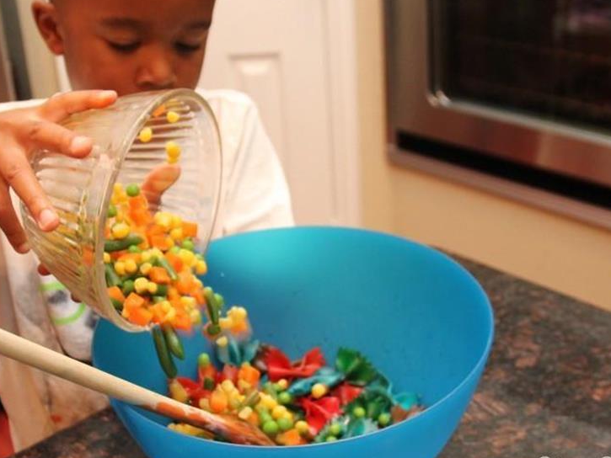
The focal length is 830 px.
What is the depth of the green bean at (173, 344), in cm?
67.1
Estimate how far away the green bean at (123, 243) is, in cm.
65.5
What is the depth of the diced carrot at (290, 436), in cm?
65.3
